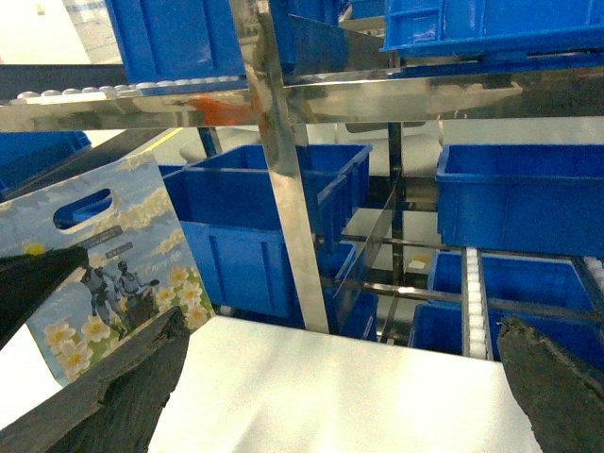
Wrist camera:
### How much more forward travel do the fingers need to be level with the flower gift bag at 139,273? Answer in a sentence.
The fingertips would draw even with the flower gift bag at 139,273 after a forward move of 0.166 m.

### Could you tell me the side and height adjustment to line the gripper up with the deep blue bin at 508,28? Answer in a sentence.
Relative to where the gripper currently aims, the deep blue bin at 508,28 lies 0.132 m right and 0.062 m up.

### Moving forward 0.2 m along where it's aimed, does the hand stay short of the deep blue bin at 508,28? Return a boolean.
True

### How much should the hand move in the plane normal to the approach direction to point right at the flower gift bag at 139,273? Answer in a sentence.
Aligning the claw with the flower gift bag at 139,273 in the gripper's frame takes 0.146 m left and 0.108 m down.

